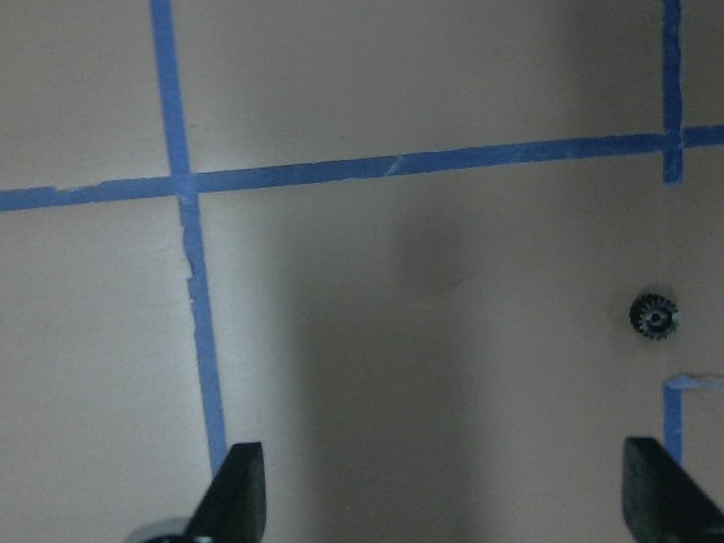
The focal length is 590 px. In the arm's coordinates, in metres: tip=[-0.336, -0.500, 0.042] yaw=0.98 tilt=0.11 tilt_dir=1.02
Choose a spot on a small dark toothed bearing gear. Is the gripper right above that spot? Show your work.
Small dark toothed bearing gear: pixel (653, 314)
Spot straight below the gripper: (391, 330)
Offset right in the image ≈ 0.129 m
Offset up in the image ≈ 0.005 m
Image right, in the arm's axes = (cos(yaw), sin(yaw)) = (cos(0.98), sin(0.98)) = (0.557, 0.830)
Image up, in the arm's axes = (-sin(yaw), cos(yaw)) = (-0.830, 0.557)
Move = offset right · image right + offset up · image up = 0.129 · (0.557, 0.830) + 0.005 · (-0.830, 0.557) = (0.068, 0.110) m
Goal = tip + move = (-0.336, -0.500) + (0.068, 0.110) = (-0.268, -0.390) m
Length of the move = √(0.068² + 0.110²) = 0.129 m
Lined up (within 0.02 m)? 0.129 ≥ 0.02, so no
